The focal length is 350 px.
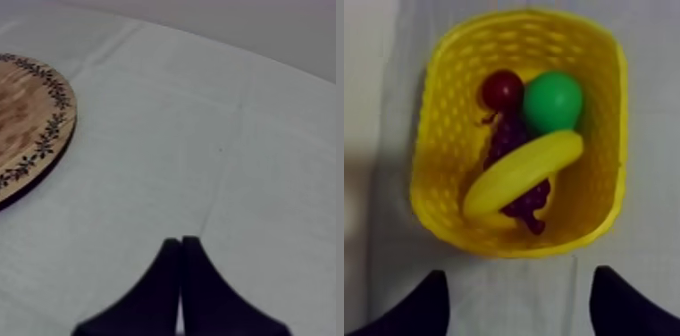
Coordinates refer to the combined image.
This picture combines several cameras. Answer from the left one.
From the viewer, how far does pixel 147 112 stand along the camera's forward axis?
0.423 m

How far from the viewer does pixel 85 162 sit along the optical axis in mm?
352

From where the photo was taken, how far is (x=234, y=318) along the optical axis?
0.066 meters

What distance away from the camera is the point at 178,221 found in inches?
12.57

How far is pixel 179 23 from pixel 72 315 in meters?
0.527

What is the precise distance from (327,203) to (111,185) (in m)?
0.241

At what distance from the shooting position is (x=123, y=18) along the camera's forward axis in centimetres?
60.0

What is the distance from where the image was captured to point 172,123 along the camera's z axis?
418mm

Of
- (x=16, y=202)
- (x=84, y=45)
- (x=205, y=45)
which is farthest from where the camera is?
(x=205, y=45)

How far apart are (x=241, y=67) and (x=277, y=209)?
0.285m

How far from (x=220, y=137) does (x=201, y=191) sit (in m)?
0.093

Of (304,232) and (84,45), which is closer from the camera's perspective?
(304,232)

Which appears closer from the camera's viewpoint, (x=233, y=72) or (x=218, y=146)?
(x=218, y=146)

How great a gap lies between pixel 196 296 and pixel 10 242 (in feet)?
0.790

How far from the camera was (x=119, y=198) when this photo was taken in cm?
32.6

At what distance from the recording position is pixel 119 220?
0.309 m

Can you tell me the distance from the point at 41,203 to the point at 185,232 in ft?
0.443

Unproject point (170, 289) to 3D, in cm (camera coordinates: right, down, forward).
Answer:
(0.0, 2.9, 8.1)

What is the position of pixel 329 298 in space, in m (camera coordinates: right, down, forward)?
(0.149, 0.123, 0.283)

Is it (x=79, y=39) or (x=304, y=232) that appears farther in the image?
(x=79, y=39)

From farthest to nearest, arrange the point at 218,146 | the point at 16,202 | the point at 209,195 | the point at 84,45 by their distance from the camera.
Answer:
the point at 84,45
the point at 218,146
the point at 209,195
the point at 16,202

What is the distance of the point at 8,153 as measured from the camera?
333mm

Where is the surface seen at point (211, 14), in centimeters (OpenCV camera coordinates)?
(7.4, -27.5, 57.6)
